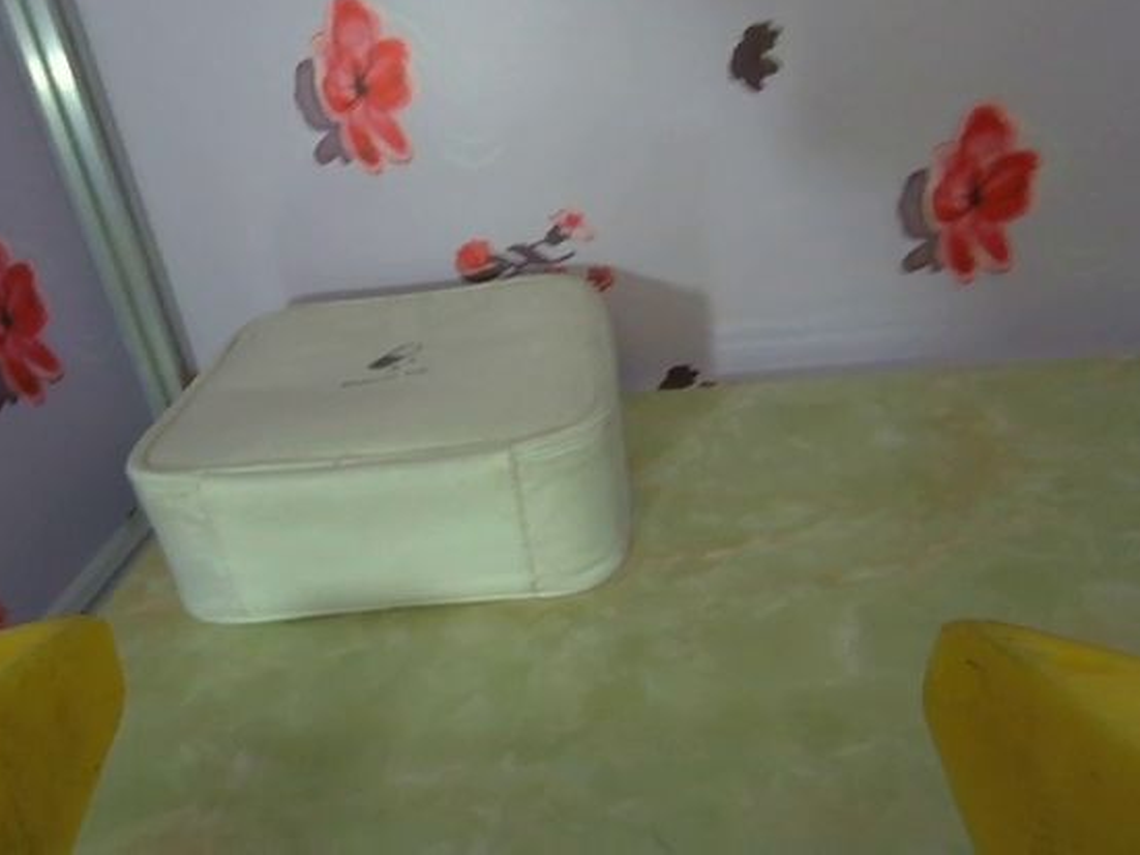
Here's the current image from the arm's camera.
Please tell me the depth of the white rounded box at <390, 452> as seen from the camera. approximately 39.1 centimetres
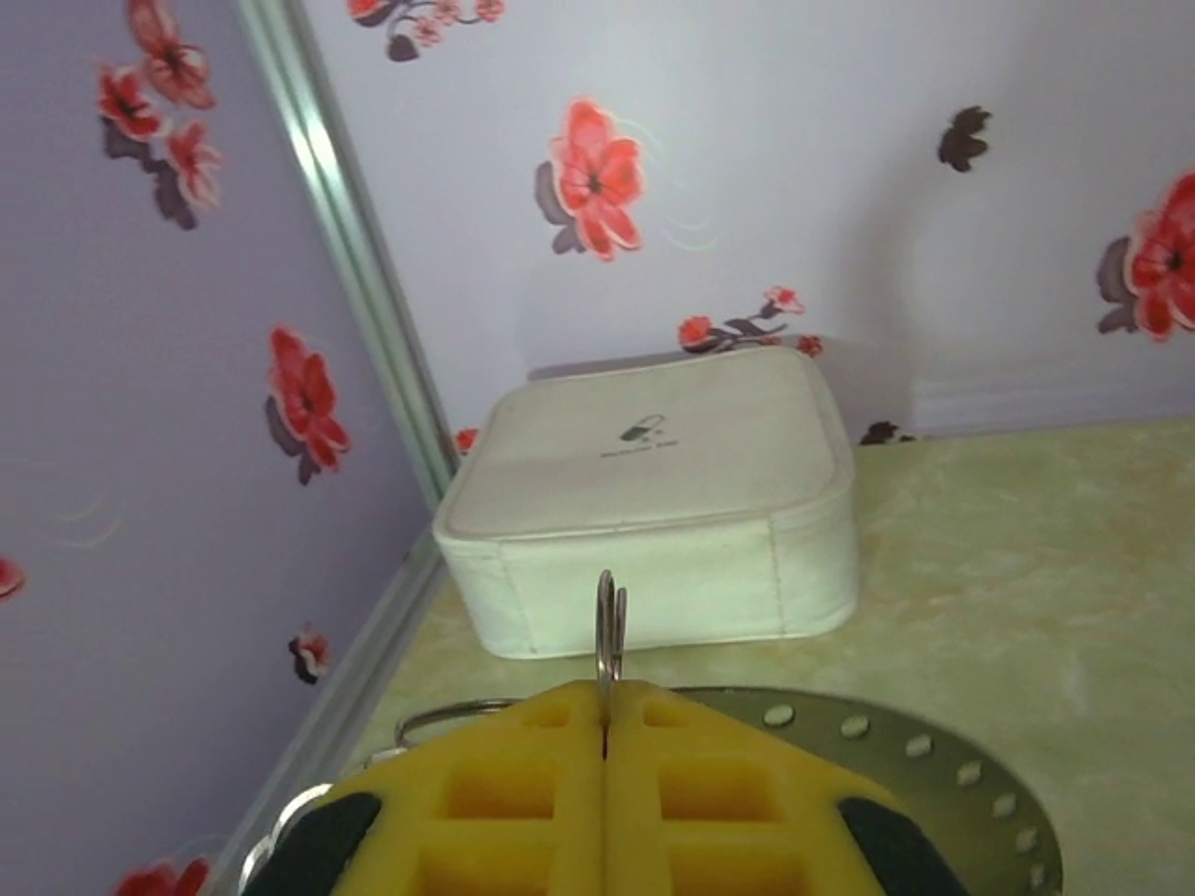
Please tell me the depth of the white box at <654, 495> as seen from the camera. approximately 43.2 centimetres
